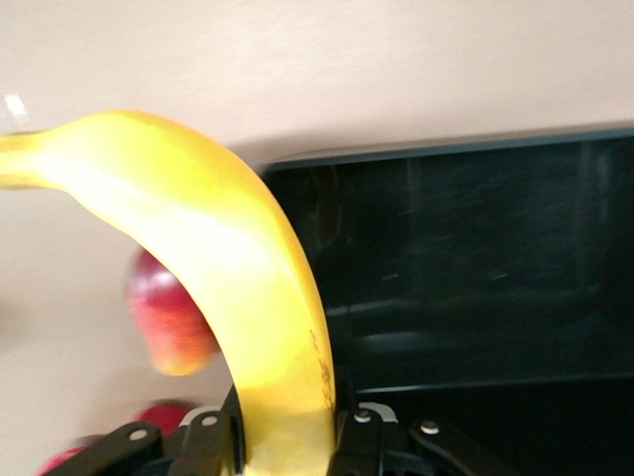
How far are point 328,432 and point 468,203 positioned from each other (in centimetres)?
22.2

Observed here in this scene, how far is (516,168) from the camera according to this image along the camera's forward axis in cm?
27.8

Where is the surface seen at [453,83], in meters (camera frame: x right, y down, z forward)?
(0.091, -0.108, 0.260)

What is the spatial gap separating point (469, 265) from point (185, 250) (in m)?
0.26

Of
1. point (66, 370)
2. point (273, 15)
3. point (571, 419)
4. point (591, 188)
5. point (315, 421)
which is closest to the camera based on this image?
point (315, 421)

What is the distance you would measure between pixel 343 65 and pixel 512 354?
27.8 centimetres

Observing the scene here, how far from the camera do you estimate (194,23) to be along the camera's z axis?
9.93 inches

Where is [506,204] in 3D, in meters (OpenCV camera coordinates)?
(0.141, -0.028, 0.288)

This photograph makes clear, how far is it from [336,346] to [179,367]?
13.0 cm

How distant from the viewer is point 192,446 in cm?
10.0

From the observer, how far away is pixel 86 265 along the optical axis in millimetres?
320

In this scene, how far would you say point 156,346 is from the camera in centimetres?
28.7

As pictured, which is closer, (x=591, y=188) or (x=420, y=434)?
(x=420, y=434)

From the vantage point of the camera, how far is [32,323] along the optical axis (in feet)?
1.13

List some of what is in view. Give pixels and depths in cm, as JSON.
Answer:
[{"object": "banana", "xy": [227, 269], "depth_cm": 9.5}]

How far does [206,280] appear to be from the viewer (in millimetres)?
96

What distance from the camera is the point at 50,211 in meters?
0.30

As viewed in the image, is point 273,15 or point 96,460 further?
point 273,15
